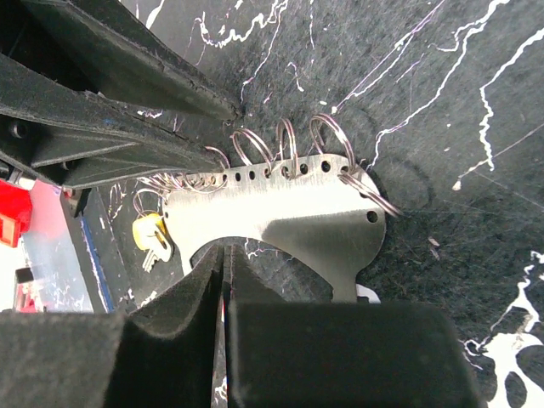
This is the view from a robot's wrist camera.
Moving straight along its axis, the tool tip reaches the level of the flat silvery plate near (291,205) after 14 millimetres.
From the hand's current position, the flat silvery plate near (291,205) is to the right.
